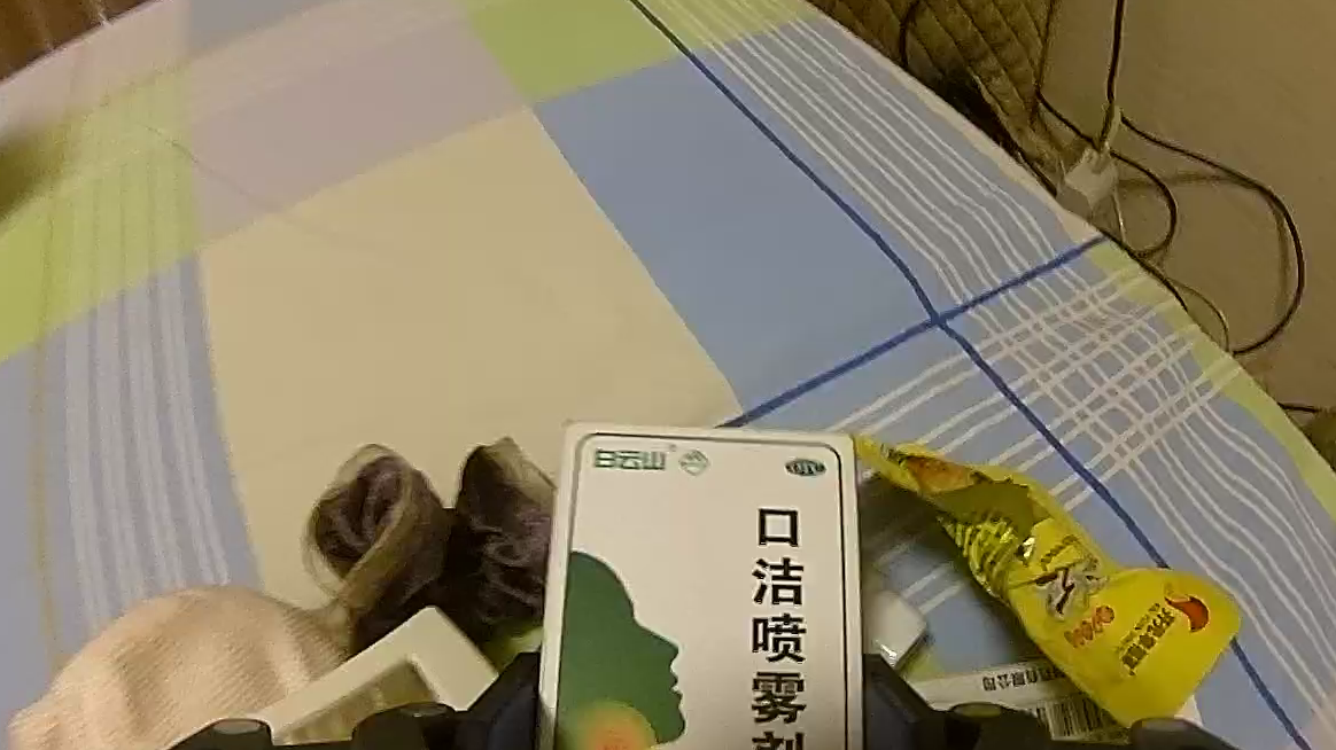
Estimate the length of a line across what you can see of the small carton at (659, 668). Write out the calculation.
True size ≈ 5.2 cm
Opposite edges: (542, 668), (861, 668)
Size in pixels = 861 − 542 = 319 px
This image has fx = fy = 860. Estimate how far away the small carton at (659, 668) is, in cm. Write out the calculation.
Distance from the camera = focal length × true size ÷ size in pixels = 860 × 5.2 ÷ 319 = 14.0 cm
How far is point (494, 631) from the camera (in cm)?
19.9
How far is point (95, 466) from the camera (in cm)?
23.1
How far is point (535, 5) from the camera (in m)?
0.37
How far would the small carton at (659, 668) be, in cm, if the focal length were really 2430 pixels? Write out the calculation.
Distance from the camera = focal length × true size ÷ size in pixels = 2430 × 5.2 ÷ 319 = 39.6 cm
